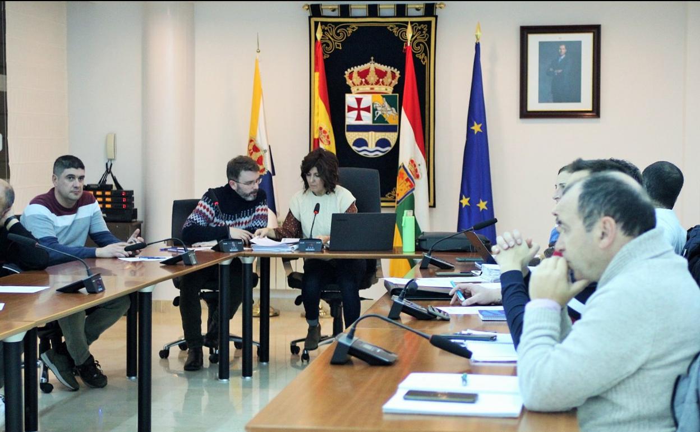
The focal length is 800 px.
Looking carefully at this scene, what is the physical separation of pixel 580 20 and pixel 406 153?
1649 mm

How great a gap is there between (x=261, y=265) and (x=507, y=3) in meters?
2.89

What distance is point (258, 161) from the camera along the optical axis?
6.05m

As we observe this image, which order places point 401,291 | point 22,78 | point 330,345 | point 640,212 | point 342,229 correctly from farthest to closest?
point 22,78, point 342,229, point 401,291, point 330,345, point 640,212

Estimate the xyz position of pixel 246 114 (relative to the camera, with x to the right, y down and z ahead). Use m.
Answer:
(-0.83, -0.81, 6.38)

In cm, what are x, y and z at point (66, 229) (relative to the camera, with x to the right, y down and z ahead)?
(-157, 7, 442)

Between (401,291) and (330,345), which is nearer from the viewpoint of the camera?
(330,345)

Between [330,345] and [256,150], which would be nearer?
[330,345]

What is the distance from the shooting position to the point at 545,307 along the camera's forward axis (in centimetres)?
148

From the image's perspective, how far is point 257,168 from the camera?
4.81 metres

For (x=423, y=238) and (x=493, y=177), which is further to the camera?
(x=493, y=177)

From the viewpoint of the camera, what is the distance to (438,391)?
1531 mm

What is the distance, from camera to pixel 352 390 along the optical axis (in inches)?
62.3

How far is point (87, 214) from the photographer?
14.7 feet

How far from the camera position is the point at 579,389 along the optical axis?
1363 mm

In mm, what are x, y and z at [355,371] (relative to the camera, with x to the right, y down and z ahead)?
(13, 339, 1732)

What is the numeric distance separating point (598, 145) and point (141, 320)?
3931 millimetres

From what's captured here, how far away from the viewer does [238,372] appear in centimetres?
456

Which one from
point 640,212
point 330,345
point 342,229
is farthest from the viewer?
point 342,229

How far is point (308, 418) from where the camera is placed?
140 cm

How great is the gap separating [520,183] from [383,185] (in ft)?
3.44

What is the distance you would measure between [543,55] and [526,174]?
2.95 ft

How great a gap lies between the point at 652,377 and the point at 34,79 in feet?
18.6
